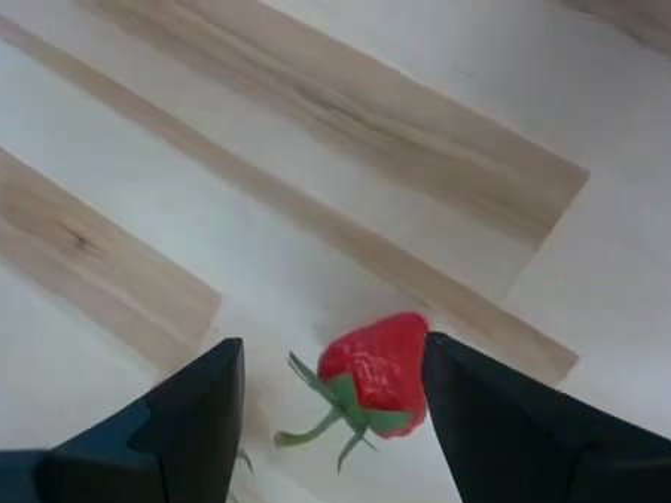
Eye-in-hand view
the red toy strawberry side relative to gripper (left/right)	Right.
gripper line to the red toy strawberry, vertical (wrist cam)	14 millimetres down.
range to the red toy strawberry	127 millimetres.
